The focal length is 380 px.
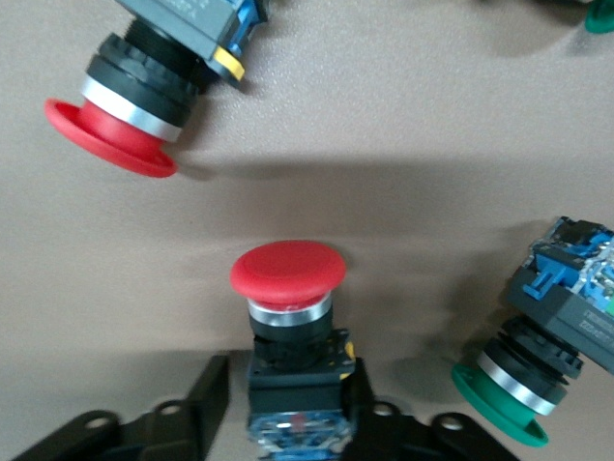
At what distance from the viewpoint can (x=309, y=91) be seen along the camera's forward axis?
13.1 cm

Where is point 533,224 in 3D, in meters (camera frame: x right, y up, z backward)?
(0.088, 0.002, -0.145)

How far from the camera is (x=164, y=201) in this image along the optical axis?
14.1 cm

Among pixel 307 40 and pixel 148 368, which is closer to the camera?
pixel 307 40

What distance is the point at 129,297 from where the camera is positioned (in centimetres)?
15.1

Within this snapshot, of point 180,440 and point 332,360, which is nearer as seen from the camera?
point 180,440

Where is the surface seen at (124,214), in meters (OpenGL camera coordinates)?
(-0.069, 0.006, -0.142)

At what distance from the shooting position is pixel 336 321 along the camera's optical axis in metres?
0.15

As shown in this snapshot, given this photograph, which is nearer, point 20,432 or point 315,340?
point 315,340

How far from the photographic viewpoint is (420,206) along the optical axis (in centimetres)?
14.2

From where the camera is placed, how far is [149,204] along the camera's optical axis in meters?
0.14

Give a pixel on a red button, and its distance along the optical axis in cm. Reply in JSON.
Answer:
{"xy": [288, 273], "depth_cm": 12.2}

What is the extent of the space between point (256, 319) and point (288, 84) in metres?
0.08

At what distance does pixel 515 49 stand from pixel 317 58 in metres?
0.07

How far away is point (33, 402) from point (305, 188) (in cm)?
15.2

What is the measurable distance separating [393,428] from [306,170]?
0.09 metres

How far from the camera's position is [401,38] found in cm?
12.7

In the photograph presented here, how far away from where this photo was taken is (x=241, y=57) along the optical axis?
127mm
